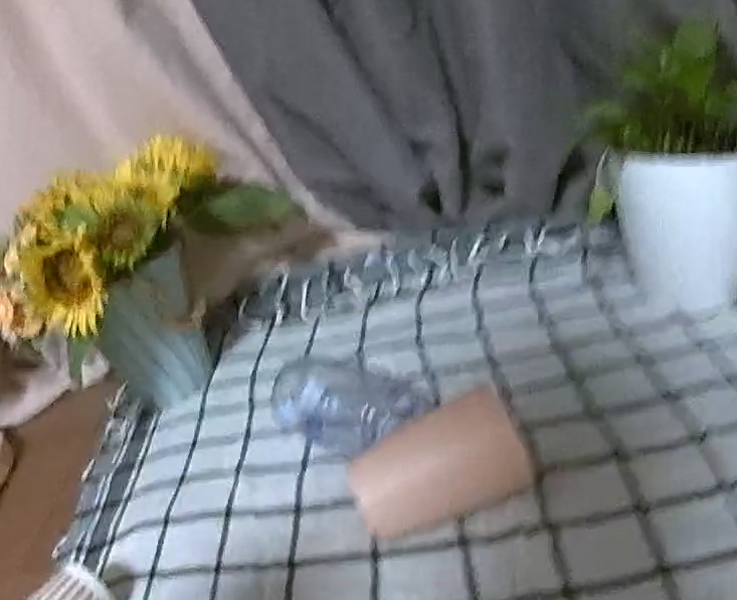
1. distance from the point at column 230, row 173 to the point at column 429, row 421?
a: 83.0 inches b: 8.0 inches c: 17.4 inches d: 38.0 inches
c: 17.4 inches
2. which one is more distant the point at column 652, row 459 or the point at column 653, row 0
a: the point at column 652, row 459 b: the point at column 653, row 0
b: the point at column 653, row 0
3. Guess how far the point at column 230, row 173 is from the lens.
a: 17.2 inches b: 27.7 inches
b: 27.7 inches
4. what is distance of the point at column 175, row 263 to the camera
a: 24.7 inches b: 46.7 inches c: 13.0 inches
a: 24.7 inches
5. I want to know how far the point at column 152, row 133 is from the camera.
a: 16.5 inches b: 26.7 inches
b: 26.7 inches
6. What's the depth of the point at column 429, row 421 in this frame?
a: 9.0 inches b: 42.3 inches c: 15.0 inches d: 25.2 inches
c: 15.0 inches
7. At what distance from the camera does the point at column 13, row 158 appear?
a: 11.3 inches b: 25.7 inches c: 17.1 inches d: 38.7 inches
b: 25.7 inches
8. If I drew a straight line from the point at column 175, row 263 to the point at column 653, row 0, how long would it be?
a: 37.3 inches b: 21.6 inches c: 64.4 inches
b: 21.6 inches
